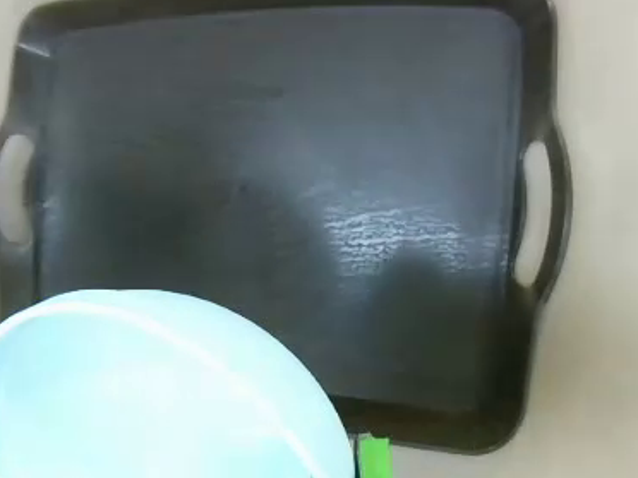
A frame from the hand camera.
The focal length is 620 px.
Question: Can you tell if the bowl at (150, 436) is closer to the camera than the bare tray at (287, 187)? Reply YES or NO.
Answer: YES

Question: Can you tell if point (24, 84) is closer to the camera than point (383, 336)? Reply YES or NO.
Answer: NO

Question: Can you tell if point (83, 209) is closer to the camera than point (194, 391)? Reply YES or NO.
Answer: NO

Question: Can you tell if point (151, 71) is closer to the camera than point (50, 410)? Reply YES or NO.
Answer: NO

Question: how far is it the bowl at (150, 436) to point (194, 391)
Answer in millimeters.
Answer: 22

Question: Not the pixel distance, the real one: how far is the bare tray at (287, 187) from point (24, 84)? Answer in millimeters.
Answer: 238

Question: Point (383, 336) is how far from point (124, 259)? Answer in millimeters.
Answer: 195

